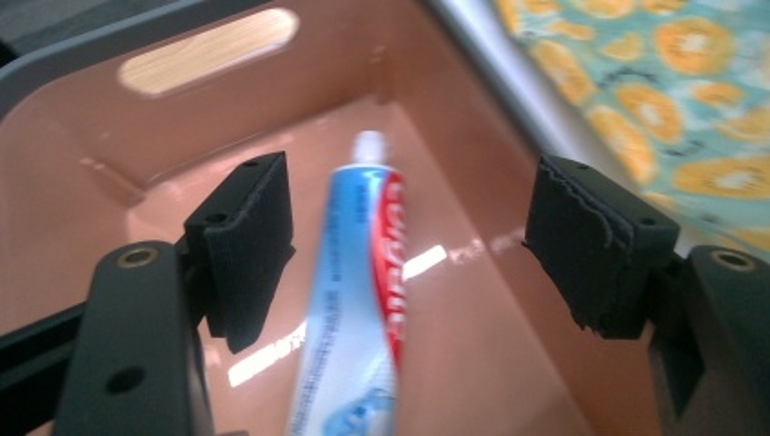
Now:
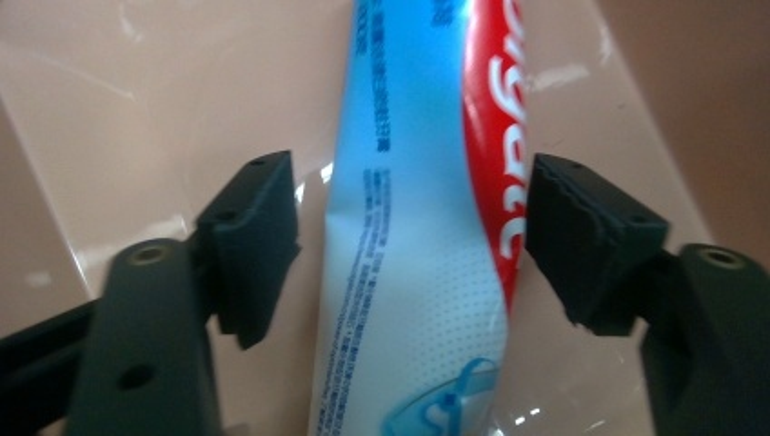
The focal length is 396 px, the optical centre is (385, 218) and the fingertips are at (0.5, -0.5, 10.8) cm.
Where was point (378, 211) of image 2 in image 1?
[334, 314]
